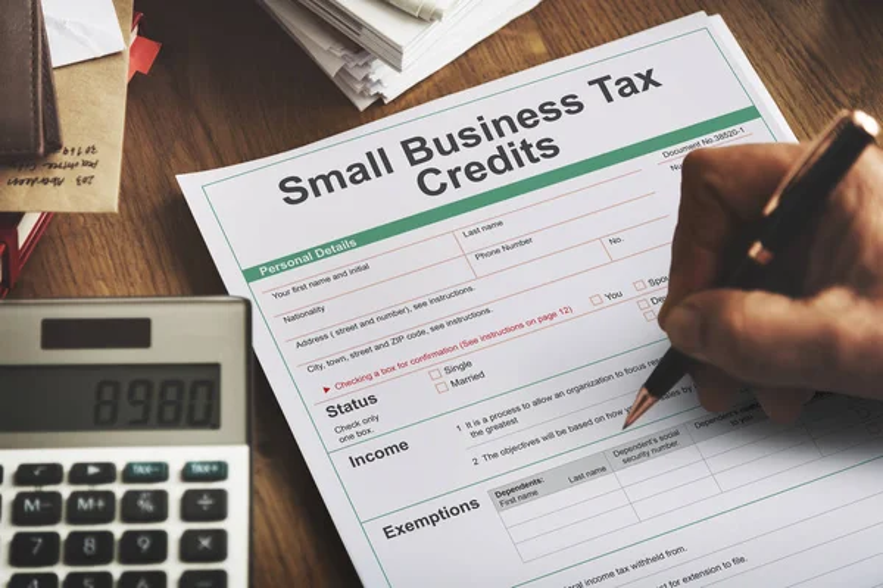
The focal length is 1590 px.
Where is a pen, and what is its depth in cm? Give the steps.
Position in the image: (776, 228)
Edge pixels: (623, 428), (864, 113)
Span in the image = sqrt((864 - 623)^2 + (428 - 113)^2) = 397 px
Actual span ≈ 12.5 cm
Depth = focal length * actual span / span in the image = 1590 * 12.5 / 397 = 50.1 cm
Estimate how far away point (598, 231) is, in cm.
60.6
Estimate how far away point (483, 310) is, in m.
0.590
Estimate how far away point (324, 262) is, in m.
0.596
